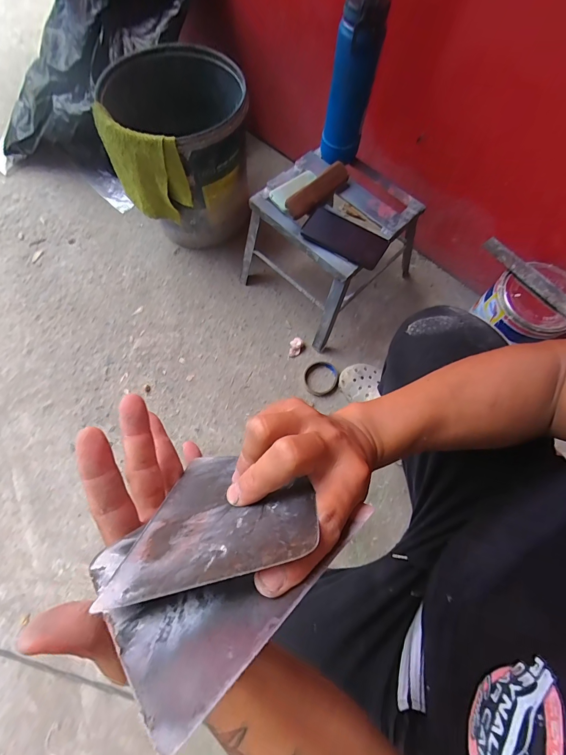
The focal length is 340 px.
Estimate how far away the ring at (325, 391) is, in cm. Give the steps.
Edges: (321, 360), (321, 397)
Actual span: about 8.8 cm
Apparent span = 397 - 360 = 37 px
Distance from the camera = focal length * actual span / apparent span = 340 * 8.8 / 37 = 80.9 cm
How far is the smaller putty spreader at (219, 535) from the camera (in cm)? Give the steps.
Edges: (97, 591), (319, 530)
Actual span: about 13.8 cm
Apparent span = sqrt((319 - 97)^2 + (591 - 530)^2) = 230 px
Distance from the camera = focal length * actual span / apparent span = 340 * 13.8 / 230 = 20.4 cm
